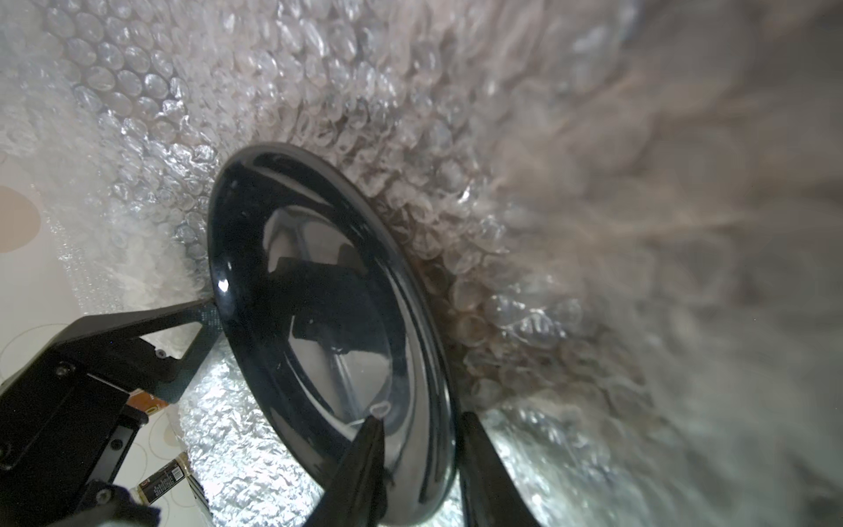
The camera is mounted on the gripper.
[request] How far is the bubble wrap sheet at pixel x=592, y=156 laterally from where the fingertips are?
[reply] 3.6 centimetres right
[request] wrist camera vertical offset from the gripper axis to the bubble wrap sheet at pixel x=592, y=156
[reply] 7.9 centimetres up
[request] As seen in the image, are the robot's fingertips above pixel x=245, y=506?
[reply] yes
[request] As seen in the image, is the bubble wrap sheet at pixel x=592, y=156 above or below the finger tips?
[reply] above
